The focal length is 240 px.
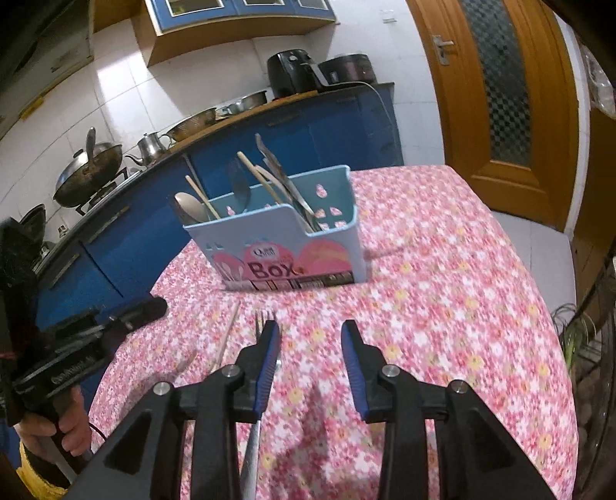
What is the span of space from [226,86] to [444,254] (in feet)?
4.304

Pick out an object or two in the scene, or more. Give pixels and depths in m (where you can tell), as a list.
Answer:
- thin utensil [225,338]: 0.240 m
- wok [89,169]
- pink floral tablecloth [442,292]: 0.199 m
- light blue utensil box [285,246]: 0.229 m

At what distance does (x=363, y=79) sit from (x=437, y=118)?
0.479 metres

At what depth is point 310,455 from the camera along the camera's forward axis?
0.431 ft

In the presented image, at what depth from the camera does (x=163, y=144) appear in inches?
31.57

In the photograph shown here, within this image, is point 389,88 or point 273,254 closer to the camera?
point 273,254

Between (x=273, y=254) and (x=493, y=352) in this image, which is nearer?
(x=493, y=352)

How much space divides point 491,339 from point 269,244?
223 millimetres

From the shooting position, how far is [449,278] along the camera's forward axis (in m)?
0.208

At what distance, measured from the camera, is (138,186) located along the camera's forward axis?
47.6 cm

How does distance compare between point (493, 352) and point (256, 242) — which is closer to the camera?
point (493, 352)

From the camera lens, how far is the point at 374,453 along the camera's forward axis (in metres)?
0.120

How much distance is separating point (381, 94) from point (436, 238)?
1235 mm

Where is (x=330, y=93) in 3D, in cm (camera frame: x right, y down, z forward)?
(9.0, -72.0, 77.6)

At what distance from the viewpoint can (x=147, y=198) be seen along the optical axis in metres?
0.506

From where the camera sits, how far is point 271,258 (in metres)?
0.243

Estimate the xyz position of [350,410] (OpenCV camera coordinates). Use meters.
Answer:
(0.031, 0.106, 0.151)

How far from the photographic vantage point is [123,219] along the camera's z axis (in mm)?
473
